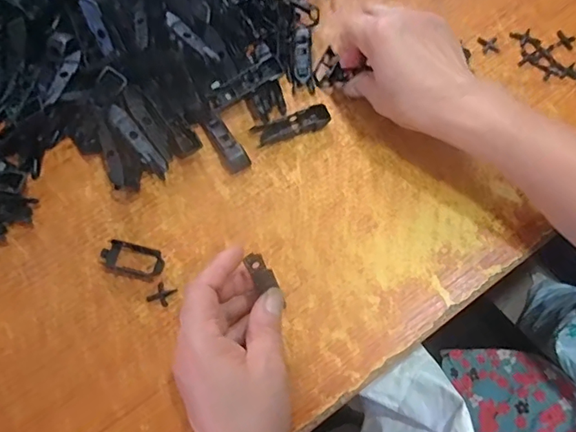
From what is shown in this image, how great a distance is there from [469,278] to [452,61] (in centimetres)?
16.3

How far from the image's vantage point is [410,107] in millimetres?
363

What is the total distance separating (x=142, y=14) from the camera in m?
0.469

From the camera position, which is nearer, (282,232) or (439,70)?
(439,70)

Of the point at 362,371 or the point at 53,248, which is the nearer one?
the point at 362,371

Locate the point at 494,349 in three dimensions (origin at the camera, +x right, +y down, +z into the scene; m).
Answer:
(0.195, 0.126, 0.447)

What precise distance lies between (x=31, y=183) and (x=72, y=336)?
0.140 m

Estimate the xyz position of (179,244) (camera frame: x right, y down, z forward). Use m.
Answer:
(-0.087, 0.024, 0.415)

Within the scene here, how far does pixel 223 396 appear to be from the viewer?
29.5 centimetres

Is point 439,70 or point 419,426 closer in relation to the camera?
point 439,70

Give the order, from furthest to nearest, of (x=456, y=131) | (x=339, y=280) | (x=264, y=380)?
(x=339, y=280) → (x=456, y=131) → (x=264, y=380)

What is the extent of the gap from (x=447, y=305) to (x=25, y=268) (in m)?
0.339

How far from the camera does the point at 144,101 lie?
17.10 inches

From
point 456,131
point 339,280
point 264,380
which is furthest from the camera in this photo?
point 339,280

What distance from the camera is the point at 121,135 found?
16.64 inches

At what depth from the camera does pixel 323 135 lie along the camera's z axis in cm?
44.2

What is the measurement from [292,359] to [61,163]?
0.866 ft

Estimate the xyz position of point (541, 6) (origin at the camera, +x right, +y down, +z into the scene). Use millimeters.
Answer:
(243, -199, 474)

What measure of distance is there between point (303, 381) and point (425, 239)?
148 mm

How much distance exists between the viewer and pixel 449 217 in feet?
1.315

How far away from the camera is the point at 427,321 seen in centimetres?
36.9

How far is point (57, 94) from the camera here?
17.07 inches

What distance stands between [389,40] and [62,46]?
0.909 ft
